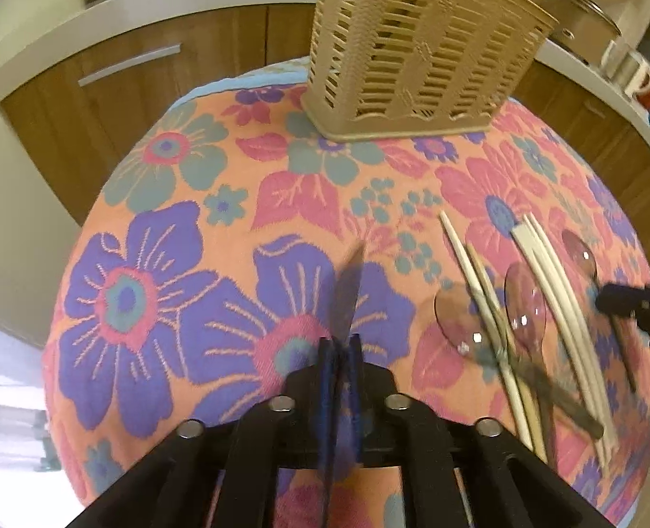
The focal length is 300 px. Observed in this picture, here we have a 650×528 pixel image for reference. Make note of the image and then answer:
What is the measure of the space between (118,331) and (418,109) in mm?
236

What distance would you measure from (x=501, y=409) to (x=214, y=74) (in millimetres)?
439

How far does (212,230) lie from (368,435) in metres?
0.128

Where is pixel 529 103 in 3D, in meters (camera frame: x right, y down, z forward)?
(0.425, -0.347, 0.442)

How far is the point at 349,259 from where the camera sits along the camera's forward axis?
0.152 meters

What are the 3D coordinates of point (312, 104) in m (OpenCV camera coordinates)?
(-0.011, -0.120, 0.198)

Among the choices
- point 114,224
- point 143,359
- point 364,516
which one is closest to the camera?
point 364,516

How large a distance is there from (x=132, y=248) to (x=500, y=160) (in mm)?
291

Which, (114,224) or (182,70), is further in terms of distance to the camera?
(182,70)

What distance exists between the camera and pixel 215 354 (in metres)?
0.122

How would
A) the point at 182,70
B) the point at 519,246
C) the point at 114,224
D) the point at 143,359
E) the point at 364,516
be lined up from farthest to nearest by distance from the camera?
the point at 182,70
the point at 519,246
the point at 114,224
the point at 143,359
the point at 364,516

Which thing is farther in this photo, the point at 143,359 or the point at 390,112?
the point at 390,112

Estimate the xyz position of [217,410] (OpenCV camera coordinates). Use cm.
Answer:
(-4.8, 6.3, 11.1)

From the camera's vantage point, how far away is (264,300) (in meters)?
0.137

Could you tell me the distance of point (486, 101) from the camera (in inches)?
7.94

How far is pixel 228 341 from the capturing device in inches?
4.95

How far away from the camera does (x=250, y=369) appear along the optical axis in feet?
0.399

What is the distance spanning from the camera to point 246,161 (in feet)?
0.576

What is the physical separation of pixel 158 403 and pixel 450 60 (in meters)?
0.260

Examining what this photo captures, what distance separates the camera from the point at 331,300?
0.141 m

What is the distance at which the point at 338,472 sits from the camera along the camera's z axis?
105 mm

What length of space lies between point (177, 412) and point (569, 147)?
502 mm

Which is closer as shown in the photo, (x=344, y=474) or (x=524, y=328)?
(x=344, y=474)
